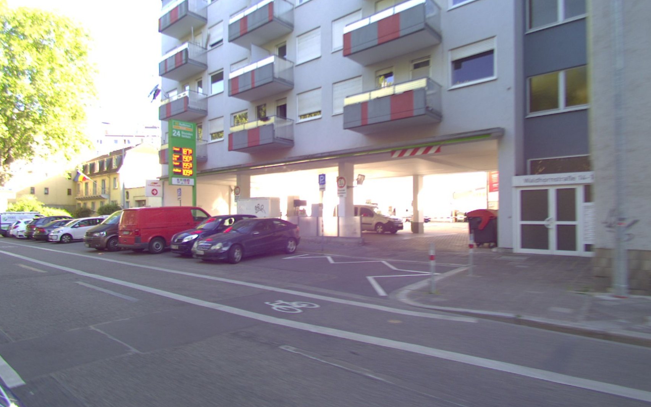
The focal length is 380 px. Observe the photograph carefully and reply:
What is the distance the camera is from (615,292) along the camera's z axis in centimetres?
673

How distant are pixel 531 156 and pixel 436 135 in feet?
10.5

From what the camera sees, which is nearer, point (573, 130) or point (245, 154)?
point (573, 130)

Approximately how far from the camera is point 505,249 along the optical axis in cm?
1268

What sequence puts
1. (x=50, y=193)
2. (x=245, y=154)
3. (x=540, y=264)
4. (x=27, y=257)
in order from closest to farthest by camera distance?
(x=540, y=264) → (x=27, y=257) → (x=245, y=154) → (x=50, y=193)

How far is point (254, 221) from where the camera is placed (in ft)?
44.0

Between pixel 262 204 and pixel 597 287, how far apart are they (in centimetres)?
1649

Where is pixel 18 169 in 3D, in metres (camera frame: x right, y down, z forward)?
(-43.72, -4.63, 52.39)

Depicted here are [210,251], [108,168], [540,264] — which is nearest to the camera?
[540,264]

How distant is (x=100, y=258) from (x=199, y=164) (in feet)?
35.8

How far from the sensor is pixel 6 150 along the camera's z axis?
155 feet

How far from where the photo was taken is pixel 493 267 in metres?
10.0

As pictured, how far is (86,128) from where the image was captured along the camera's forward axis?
52582mm

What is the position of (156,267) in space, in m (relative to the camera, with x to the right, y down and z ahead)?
(-5.12, 1.89, 11.32)

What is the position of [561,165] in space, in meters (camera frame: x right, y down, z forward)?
(7.72, -1.21, 12.89)

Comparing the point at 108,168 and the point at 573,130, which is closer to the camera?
the point at 573,130

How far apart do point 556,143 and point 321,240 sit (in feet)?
32.0

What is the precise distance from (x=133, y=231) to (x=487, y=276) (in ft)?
42.4

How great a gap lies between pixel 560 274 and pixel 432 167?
12.8m

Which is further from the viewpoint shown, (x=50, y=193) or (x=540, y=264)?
(x=50, y=193)

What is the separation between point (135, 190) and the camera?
50.6m

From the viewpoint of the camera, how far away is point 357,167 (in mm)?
20340

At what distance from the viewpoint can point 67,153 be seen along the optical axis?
45.7m
